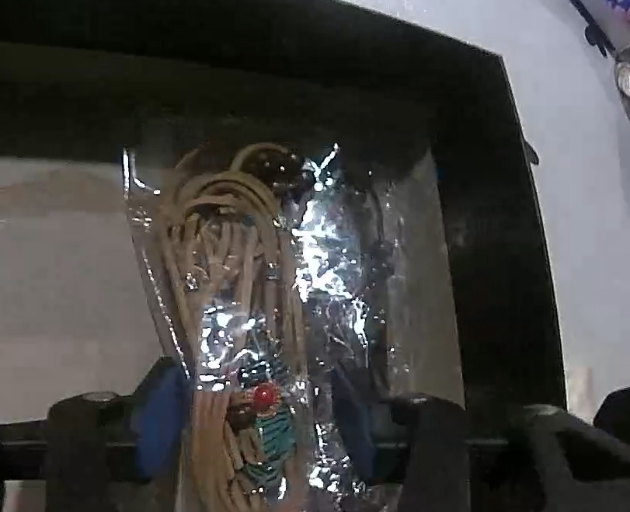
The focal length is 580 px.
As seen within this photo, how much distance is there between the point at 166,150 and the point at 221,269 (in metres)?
0.043

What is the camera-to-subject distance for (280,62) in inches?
6.76

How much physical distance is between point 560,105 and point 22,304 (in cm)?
31.3

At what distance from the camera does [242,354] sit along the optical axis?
0.561 feet

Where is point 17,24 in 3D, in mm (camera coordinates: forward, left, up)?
(129, 77, 61)

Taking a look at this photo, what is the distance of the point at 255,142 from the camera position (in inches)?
7.53

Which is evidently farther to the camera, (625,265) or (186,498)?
(625,265)

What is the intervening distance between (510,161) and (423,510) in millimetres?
136

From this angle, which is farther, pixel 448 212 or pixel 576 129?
pixel 576 129

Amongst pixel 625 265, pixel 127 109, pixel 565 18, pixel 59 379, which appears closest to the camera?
pixel 59 379

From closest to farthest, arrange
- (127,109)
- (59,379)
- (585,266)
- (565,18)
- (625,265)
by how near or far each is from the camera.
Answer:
(59,379) < (127,109) < (585,266) < (625,265) < (565,18)

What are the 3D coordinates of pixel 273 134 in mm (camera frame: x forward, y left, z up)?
(196, 14, 42)

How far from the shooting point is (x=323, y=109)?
0.649ft

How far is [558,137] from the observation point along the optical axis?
315mm

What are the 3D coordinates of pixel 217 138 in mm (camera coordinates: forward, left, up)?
(188, 32, 39)

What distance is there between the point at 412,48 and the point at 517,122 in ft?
0.137

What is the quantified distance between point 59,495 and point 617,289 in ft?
1.072

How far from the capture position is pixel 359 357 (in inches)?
7.65

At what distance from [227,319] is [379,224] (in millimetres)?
70

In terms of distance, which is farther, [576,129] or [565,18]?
[565,18]

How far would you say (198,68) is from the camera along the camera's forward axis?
0.168 meters

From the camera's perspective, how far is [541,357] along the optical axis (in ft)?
0.553

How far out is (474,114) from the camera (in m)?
0.192
